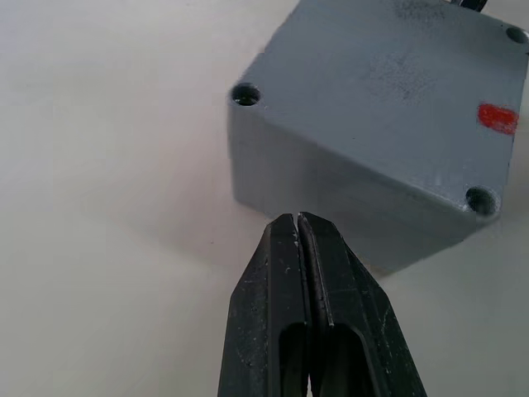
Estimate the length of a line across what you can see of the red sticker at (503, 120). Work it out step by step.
Physical span ≈ 1.1 cm
Opposite edges: (478, 113), (517, 124)
Apparent span = sqrt((517 - 478)^2 + (124 - 113)^2) = 41 px
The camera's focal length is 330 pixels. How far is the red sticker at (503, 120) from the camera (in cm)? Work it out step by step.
Depth = focal length * physical span / apparent span = 330 * 1.1 / 41 = 8.9 cm
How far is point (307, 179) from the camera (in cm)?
9.7
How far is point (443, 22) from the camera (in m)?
0.109
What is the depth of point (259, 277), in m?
0.067
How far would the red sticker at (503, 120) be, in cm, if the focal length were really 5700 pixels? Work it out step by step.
Depth = focal length * physical span / apparent span = 5700 * 1.1 / 41 = 152.9 cm
